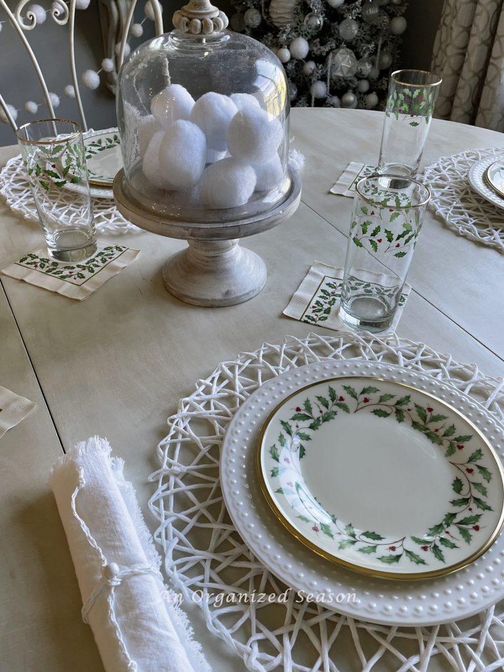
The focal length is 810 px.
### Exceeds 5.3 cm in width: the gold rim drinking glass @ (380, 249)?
yes

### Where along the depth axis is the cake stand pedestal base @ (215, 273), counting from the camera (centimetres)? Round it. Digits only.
91

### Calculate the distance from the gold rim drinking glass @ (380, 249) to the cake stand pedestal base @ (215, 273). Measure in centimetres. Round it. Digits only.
19

